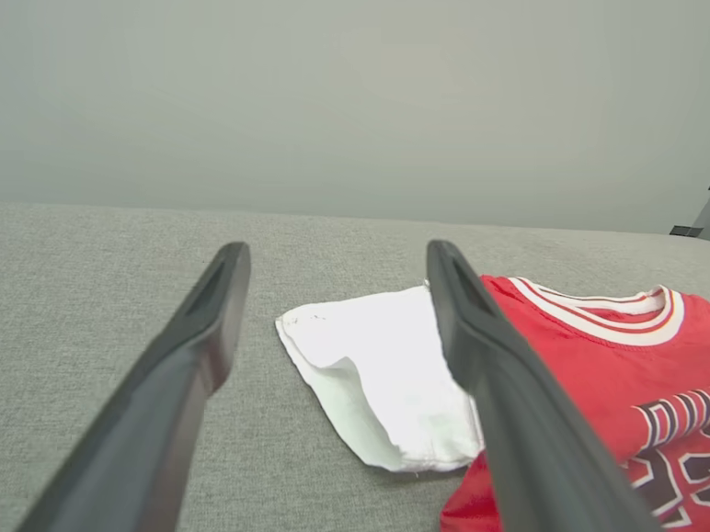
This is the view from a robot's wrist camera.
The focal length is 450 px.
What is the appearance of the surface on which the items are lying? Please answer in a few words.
A grey, fabric-like surface
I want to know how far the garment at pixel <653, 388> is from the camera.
The depth is 30.7 cm.
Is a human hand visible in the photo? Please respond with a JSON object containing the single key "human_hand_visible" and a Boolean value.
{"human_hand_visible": false}
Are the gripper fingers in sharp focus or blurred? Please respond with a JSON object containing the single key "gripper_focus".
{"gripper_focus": "blurred"}
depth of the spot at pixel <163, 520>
Approximately 6.3 cm.
